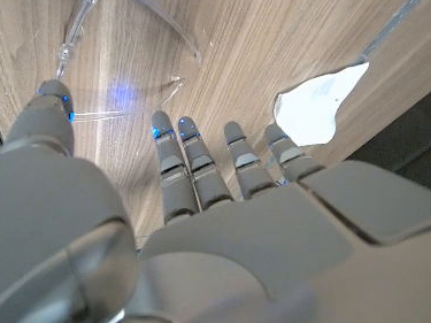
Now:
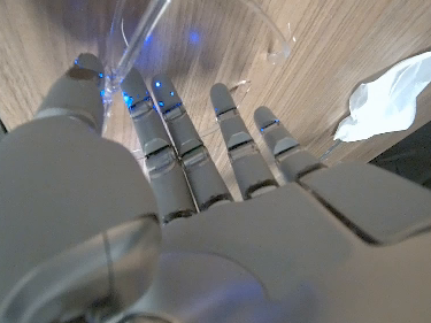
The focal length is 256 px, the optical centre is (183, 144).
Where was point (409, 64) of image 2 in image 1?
[317, 83]
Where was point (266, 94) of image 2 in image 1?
[198, 88]
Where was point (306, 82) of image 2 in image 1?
[230, 84]
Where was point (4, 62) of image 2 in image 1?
out of view
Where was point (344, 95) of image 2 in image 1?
[268, 103]
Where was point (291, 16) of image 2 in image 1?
[204, 25]
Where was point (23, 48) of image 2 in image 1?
out of view
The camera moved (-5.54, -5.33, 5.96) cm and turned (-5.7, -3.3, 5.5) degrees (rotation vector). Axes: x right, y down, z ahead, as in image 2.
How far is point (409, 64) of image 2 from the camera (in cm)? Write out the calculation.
In image 1: (317, 83)
Lens distortion: small, but non-square pixels can throw off triangulation
Estimated depth ~ 29.2 cm
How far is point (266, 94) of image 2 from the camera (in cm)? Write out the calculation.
In image 1: (198, 88)
Lens distortion: small
Corrected for the turn = (198, 88) rotated by (5.7, 3.3, -5.5) degrees = (207, 58)
Shift in x = 207 - 266 = -59 px
Pixels from centre = 207 - 183 = 24 px
Depth = (focal length * move right - pixels from centre * move ahead) / shift = (256 * (-5.54) - 24 * 5.96) / (-59) = (-1418.24 - 143.04) / (-59) = -1561.28 / (-59) = 26.5 cm
